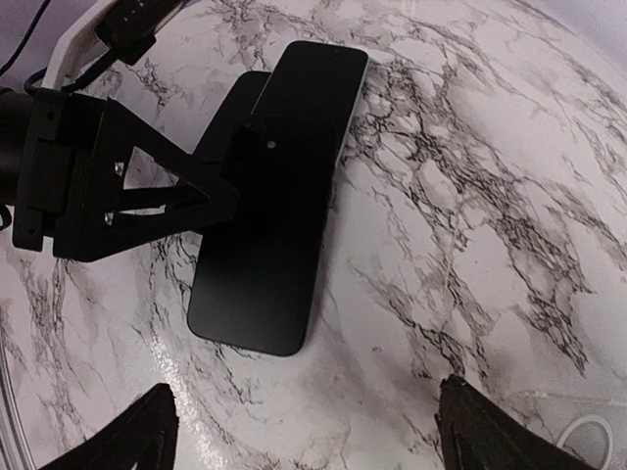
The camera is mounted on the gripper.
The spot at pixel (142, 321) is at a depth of 20.0 centimeters.
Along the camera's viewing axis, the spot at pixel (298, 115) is 23.0 centimeters out.
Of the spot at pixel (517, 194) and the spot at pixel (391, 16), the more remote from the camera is the spot at pixel (391, 16).
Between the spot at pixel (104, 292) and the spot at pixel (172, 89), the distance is 19.5 centimeters.
